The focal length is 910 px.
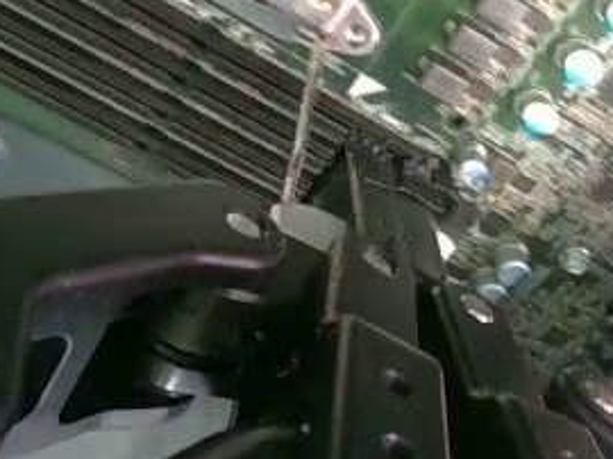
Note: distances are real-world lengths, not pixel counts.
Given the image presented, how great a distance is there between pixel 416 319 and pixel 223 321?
2.4cm

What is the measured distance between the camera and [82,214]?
0.317ft

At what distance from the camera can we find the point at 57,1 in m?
0.201

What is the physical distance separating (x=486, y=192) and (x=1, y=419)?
0.173 metres

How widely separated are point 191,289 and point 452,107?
0.124 metres

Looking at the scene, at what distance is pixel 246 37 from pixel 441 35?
0.144 ft

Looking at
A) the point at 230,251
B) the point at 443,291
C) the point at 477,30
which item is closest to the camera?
the point at 230,251

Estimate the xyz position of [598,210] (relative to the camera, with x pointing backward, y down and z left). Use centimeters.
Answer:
(-22.8, -0.5, -7.4)

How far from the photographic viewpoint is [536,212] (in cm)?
22.9

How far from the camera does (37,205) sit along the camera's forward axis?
0.094 m

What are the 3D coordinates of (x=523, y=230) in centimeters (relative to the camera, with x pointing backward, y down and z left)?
(-23.1, 0.0, -5.6)

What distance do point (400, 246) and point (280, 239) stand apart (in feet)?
0.079

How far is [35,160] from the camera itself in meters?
0.218

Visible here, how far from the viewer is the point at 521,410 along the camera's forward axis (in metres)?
0.098

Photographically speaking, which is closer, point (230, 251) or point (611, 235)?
point (230, 251)

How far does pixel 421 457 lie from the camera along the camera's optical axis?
0.082 m

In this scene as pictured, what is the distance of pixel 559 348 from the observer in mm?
254

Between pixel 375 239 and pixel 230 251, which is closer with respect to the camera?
pixel 230 251

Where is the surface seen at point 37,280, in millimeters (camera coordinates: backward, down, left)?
(-84, 5, 25)

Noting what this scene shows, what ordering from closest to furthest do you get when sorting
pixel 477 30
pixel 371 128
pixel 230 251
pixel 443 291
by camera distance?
1. pixel 230 251
2. pixel 443 291
3. pixel 477 30
4. pixel 371 128

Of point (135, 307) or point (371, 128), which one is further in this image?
point (371, 128)

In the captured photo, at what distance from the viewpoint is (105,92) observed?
0.700 feet
